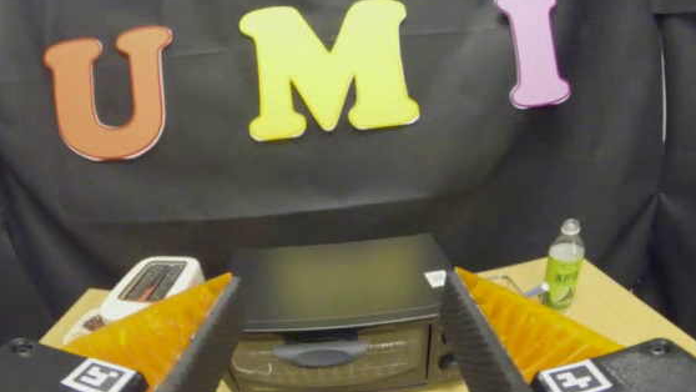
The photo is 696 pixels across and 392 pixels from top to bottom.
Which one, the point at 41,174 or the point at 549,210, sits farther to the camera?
the point at 549,210

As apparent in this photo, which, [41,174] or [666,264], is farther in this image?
[666,264]

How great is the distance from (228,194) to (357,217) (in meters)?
0.27

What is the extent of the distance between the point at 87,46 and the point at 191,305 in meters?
0.83

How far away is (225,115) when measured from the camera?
2.481 ft

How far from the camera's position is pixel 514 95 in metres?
0.79

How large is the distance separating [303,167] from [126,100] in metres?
0.40

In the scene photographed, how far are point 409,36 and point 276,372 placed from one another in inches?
29.13

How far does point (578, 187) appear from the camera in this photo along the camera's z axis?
871 millimetres

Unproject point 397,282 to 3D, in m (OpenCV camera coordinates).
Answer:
(0.064, 0.134, 0.522)

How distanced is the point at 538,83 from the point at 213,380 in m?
0.89

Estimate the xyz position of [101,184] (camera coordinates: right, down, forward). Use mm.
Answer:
(-521, -3, 742)

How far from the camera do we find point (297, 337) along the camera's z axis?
1.419 ft

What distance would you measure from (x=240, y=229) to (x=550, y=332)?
75.7 centimetres

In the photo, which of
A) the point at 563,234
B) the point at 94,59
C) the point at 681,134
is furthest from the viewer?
the point at 681,134

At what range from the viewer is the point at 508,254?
2.940 ft

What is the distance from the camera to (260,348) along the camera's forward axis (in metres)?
0.44

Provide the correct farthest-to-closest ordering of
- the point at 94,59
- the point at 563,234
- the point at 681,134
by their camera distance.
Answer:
the point at 681,134 → the point at 94,59 → the point at 563,234

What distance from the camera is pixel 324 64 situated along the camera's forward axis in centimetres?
76.1

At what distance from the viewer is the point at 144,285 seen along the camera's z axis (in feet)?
1.87

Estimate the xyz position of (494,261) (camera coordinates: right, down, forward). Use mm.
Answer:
(340, 189, 896)

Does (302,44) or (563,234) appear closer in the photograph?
(563,234)

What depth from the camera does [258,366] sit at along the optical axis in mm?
464
